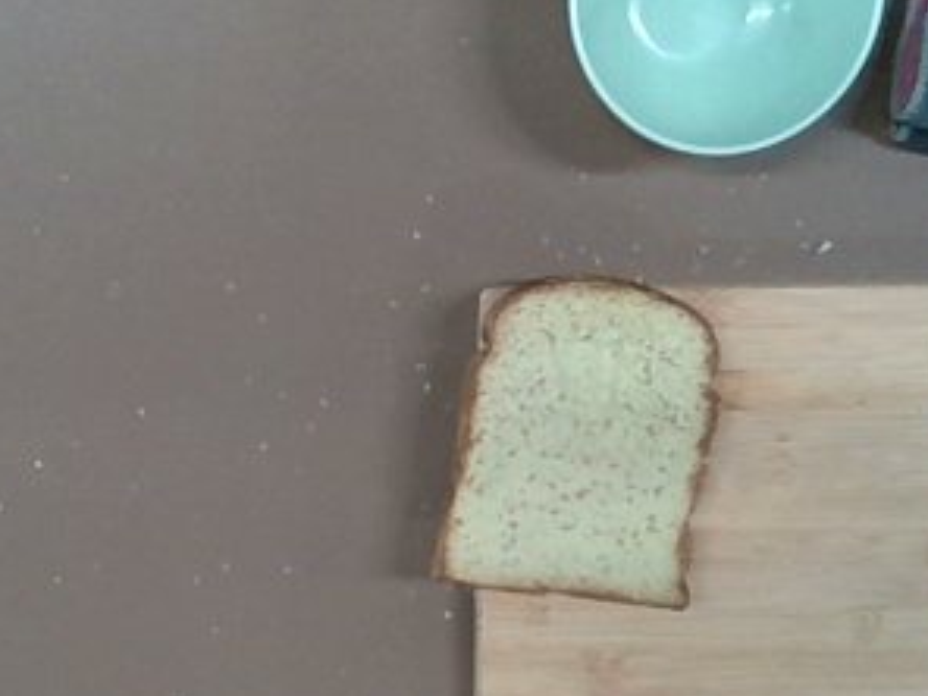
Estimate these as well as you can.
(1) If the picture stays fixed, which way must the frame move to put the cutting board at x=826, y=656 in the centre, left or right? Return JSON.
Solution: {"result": "right"}
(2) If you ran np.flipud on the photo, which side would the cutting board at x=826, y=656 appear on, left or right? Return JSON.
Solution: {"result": "right"}
